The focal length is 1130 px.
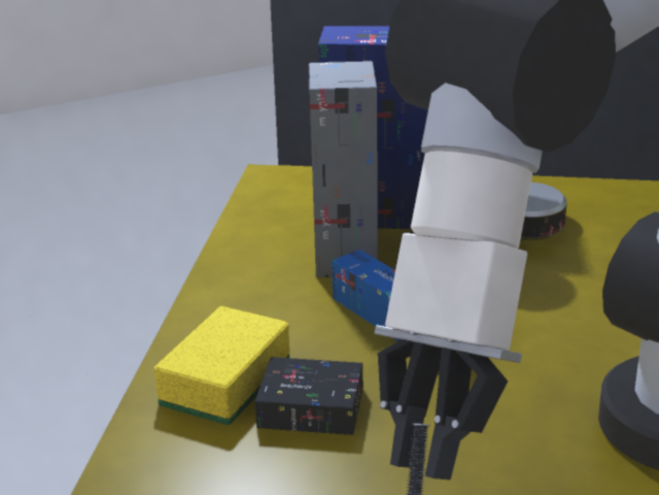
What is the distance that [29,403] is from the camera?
239.9 centimetres

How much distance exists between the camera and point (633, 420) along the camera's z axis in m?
0.90

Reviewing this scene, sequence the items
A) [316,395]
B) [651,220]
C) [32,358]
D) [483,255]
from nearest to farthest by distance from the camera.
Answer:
[483,255] < [651,220] < [316,395] < [32,358]

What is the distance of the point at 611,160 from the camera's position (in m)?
1.62

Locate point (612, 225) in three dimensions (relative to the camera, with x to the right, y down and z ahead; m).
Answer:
(0.319, -0.025, 1.279)

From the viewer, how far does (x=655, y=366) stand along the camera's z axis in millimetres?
896

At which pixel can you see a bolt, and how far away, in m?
[417, 459], 0.712 m

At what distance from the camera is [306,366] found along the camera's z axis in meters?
0.99

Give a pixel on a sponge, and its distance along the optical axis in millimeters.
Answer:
(220, 364), 976 millimeters

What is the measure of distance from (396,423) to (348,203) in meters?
0.45

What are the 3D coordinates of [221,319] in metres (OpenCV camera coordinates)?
(-0.099, 0.066, 1.042)

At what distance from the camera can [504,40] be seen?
66.9cm

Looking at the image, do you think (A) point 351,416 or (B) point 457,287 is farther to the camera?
(A) point 351,416

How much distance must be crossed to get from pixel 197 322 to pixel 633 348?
1.374 ft

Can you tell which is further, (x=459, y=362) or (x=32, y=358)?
(x=32, y=358)

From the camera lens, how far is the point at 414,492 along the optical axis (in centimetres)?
71.0

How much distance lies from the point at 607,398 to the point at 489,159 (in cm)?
32.5

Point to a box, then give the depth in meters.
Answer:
(343, 160), 1.126 meters

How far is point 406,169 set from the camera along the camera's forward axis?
124.7cm

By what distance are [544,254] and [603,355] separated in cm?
19.9
